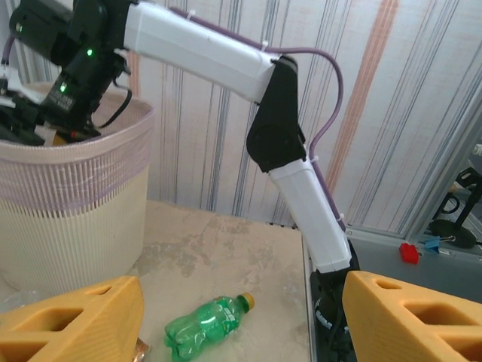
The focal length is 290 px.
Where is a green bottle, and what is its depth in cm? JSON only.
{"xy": [203, 328], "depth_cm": 42.6}
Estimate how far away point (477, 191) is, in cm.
78.0
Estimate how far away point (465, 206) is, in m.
0.82
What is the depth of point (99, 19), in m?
0.33
